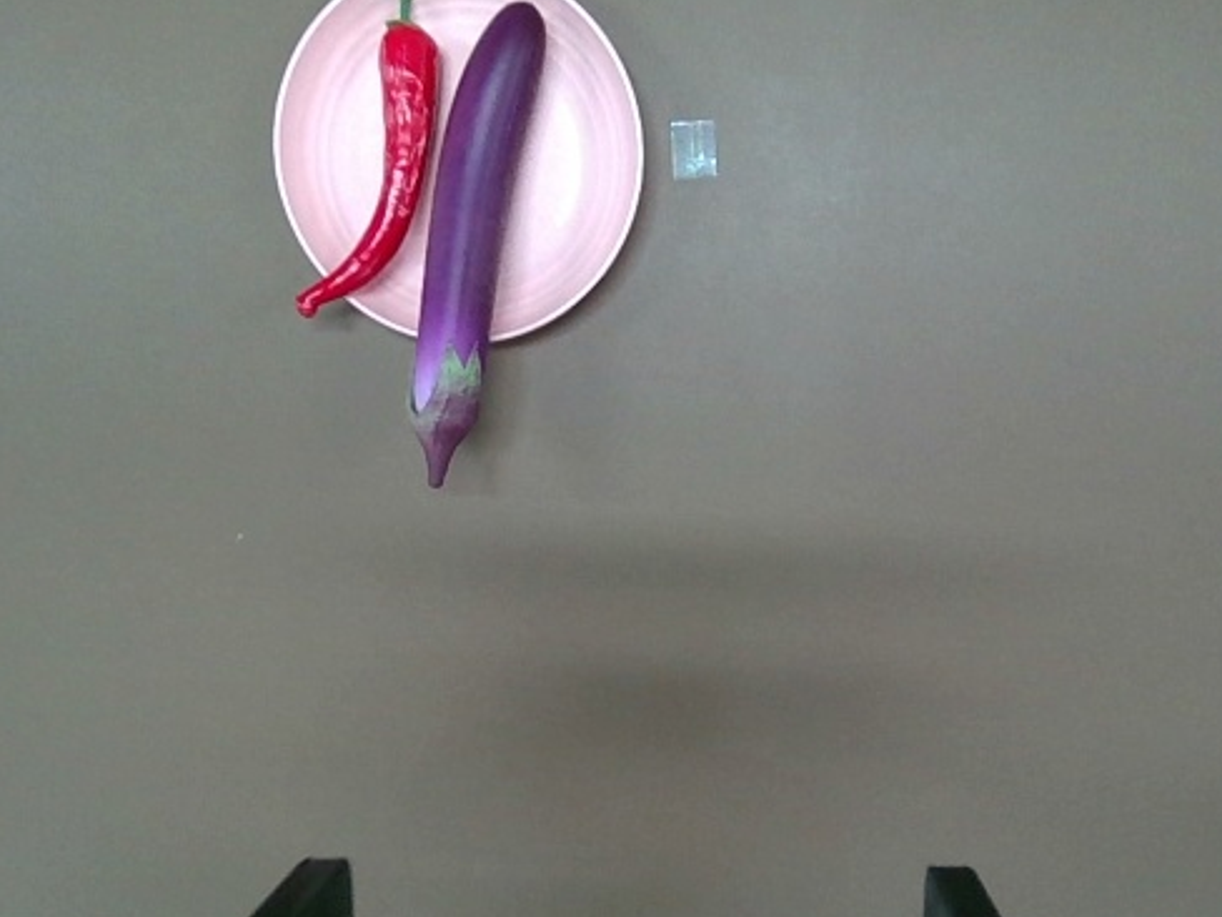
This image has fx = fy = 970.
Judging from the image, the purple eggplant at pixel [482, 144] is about 0.24 m long.
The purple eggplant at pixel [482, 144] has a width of 0.04 m.
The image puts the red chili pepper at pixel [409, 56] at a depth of 0.50 m.
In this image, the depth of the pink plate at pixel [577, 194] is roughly 0.53 m.
